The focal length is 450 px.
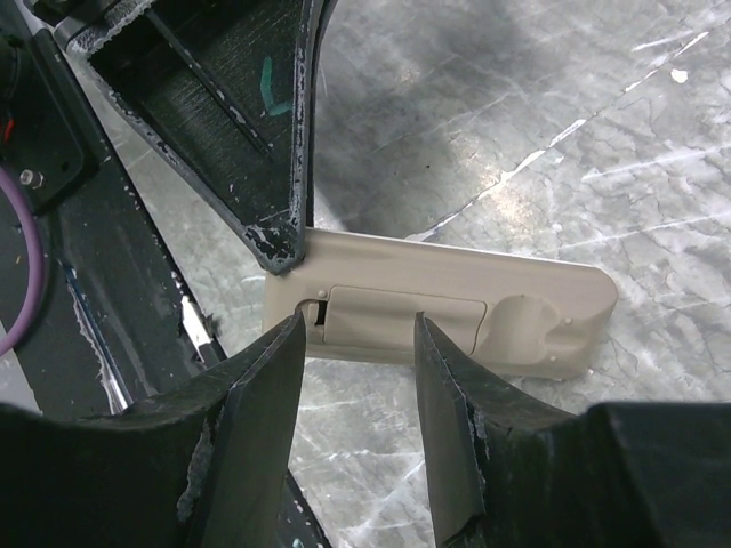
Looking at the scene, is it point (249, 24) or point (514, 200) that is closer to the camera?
point (249, 24)

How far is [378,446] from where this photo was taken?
0.215 m

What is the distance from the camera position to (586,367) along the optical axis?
0.179 meters

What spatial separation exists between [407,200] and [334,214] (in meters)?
0.039

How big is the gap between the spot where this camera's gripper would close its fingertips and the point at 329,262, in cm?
2.4

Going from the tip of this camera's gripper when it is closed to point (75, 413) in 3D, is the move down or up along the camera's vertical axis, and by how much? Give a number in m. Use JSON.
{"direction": "down", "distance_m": 0.065}

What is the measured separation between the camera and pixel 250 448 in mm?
88

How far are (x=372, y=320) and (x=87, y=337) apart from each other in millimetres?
199

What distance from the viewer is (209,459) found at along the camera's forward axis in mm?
67

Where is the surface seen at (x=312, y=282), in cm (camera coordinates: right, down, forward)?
(-2.1, 0.4, 15.2)

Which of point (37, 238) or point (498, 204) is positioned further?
point (37, 238)

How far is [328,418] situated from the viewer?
223 mm

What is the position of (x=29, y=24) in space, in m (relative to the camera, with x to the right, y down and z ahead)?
(-0.236, -0.169, 0.305)

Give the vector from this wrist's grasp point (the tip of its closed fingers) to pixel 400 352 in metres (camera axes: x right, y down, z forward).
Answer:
(0.015, 0.011, 0.014)

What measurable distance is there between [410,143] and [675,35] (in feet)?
0.413

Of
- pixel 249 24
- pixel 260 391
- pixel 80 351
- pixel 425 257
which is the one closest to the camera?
pixel 260 391

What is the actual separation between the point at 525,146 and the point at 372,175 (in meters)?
0.075

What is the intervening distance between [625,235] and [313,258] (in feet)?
0.452

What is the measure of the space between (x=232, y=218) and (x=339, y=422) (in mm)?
125

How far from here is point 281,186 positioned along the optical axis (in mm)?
141

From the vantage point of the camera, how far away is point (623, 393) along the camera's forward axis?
0.620ft

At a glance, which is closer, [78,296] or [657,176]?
[657,176]

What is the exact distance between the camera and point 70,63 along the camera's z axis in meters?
0.294

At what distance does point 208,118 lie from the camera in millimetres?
134

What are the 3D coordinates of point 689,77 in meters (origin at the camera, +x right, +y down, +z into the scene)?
(0.139, -0.085, 0.195)

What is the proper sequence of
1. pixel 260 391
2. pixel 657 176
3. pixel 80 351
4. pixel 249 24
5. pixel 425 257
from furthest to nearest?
pixel 80 351
pixel 657 176
pixel 425 257
pixel 249 24
pixel 260 391

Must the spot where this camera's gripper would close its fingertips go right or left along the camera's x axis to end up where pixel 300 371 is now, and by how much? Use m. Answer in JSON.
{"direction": "left", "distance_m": 0.018}
